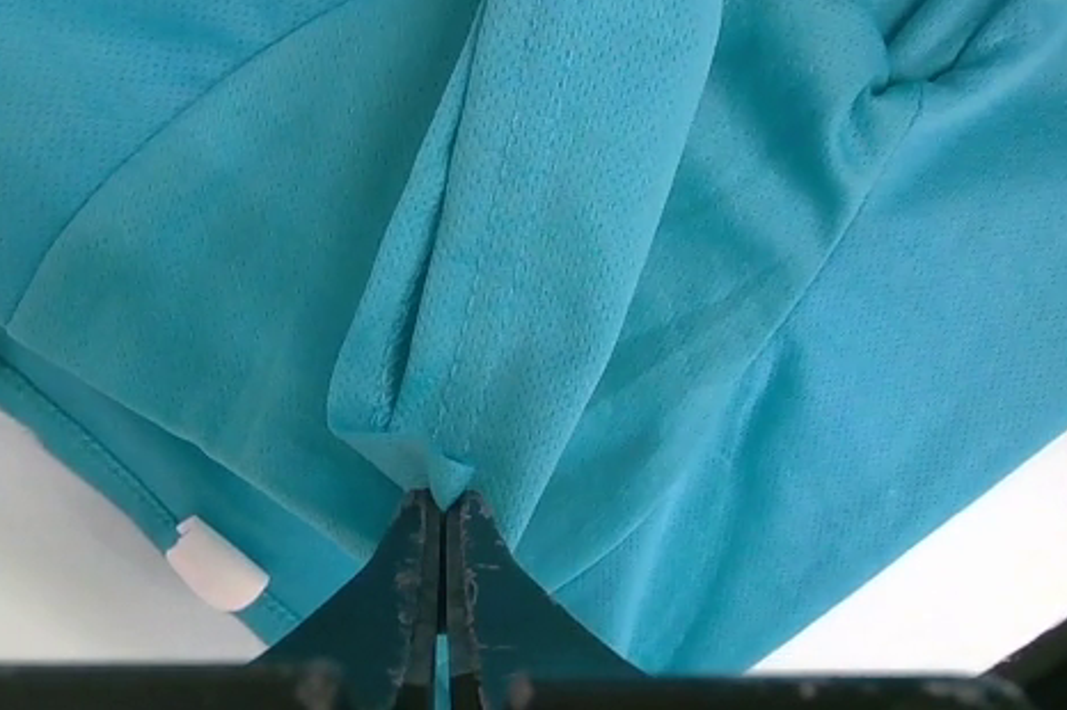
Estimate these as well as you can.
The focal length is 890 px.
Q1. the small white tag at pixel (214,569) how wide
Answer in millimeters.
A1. 15 mm.

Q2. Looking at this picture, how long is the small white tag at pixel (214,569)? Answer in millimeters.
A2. 25 mm.

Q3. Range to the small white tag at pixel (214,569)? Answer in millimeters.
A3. 215 mm.

